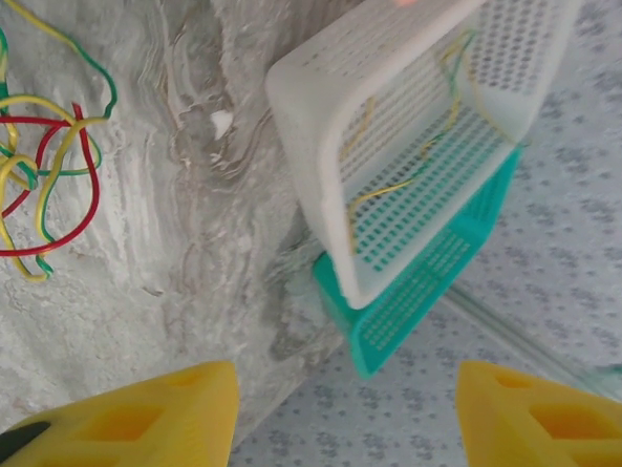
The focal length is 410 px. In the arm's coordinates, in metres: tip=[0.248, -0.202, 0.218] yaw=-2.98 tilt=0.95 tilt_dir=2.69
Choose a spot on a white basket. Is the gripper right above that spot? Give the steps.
White basket: pixel (381, 50)
Spot straight below the gripper: left of the image
Gap right in the image ≈ 0.154 m
Gap up in the image ≈ -0.029 m
Image right, in the arm's axes = (cos(yaw), sin(yaw)) = (cos(-2.98), sin(-2.98)) = (-0.987, -0.161)
Image up, in the arm's axes = (-sin(yaw), cos(yaw)) = (0.161, -0.987)
Move = gap right × image right + gap up × image up = 0.154 × (-0.987, -0.161) + (-0.029) × (0.161, -0.987) = (-0.157, 0.004) m
New position = tip + move = (0.248, -0.202) + (-0.157, 0.004) = (0.091, -0.198) m
Length of the move = √((-0.157)² + 0.004²) = 0.157 m
Lined up (within 0.02 m)? 0.157 ≥ 0.02, so no
